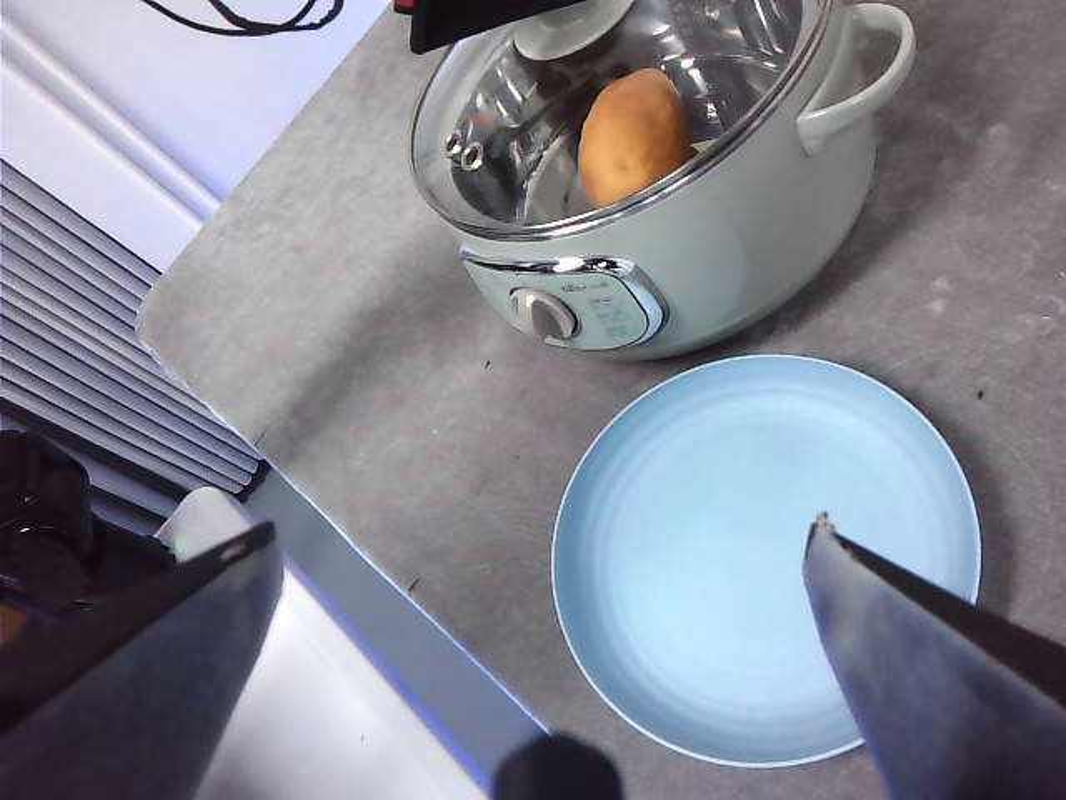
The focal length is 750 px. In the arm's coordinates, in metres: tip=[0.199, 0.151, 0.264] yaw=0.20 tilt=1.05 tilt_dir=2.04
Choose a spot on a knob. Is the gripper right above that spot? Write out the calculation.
Knob: pixel (542, 315)
Going straight down, the gripper lands at: (778, 771)
Error right in the image ≈ -0.074 m
Error up in the image ≈ 0.212 m
Image right, in the arm's axes = (cos(yaw), sin(yaw)) = (cos(0.20), sin(0.20)) = (0.980, 0.199)
Image up, in the arm's axes = (-sin(yaw), cos(yaw)) = (-0.199, 0.980)
Move = error right × image right + error up × image up = -0.074 × (0.980, 0.199) + 0.212 × (-0.199, 0.980) = (-0.115, 0.193) m
New position = tip + move = (0.199, 0.151) + (-0.115, 0.193) = (0.084, 0.344) m
Distance to move = √((-0.115)² + 0.193²) = 0.225 m
Lined up (within 0.02 m)? 0.225 ≥ 0.02, so no
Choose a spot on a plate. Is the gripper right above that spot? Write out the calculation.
Plate: pixel (693, 499)
Going straight down, the gripper lands at: (778, 771)
Error right in the image ≈ -0.023 m
Error up in the image ≈ 0.134 m
Image right, in the arm's axes = (cos(yaw), sin(yaw)) = (cos(0.20), sin(0.20)) = (0.980, 0.199)
Image up, in the arm's axes = (-sin(yaw), cos(yaw)) = (-0.199, 0.980)
Move = error right × image right + error up × image up = -0.023 × (0.980, 0.199) + 0.134 × (-0.199, 0.980) = (-0.049, 0.127) m
New position = tip + move = (0.199, 0.151) + (-0.049, 0.127) = (0.150, 0.278) m
Distance to move = √((-0.049)² + 0.127²) = 0.136 m
Lined up (within 0.02 m)? 0.136 ≥ 0.02, so no
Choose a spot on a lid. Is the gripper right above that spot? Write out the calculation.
Lid: pixel (502, 115)
Going straight down, the gripper lands at: (778, 771)
Error right in the image ≈ -0.089 m
Error up in the image ≈ 0.359 m
Image right, in the arm's axes = (cos(yaw), sin(yaw)) = (cos(0.20), sin(0.20)) = (0.980, 0.199)
Image up, in the arm's axes = (-sin(yaw), cos(yaw)) = (-0.199, 0.980)
Move = error right × image right + error up × image up = -0.089 × (0.980, 0.199) + 0.359 × (-0.199, 0.980) = (-0.159, 0.334) m
New position = tip + move = (0.199, 0.151) + (-0.159, 0.334) = (0.040, 0.485) m
Distance to move = √((-0.159)² + 0.334²) = 0.370 m
Lined up (within 0.02 m)? 0.370 ≥ 0.02, so no
